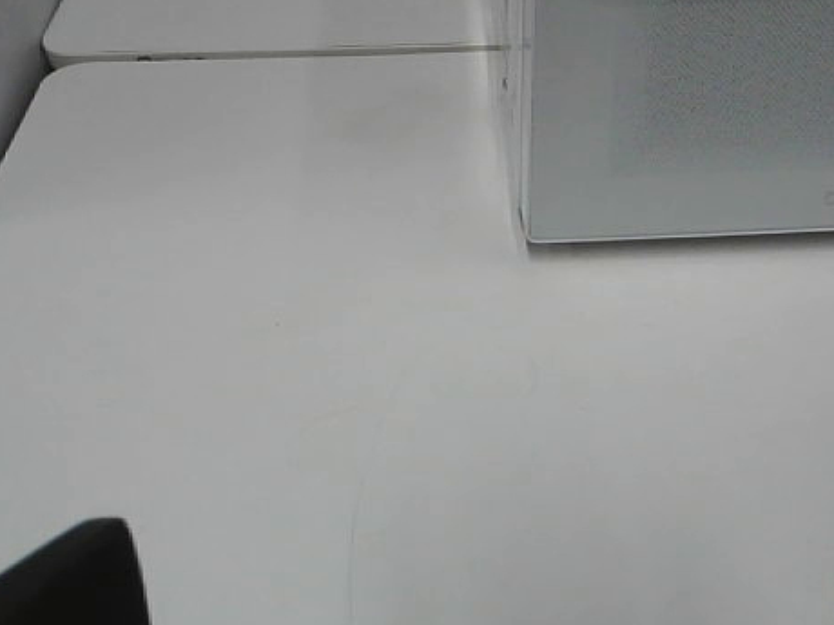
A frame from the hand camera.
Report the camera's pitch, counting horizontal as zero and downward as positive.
~45°.

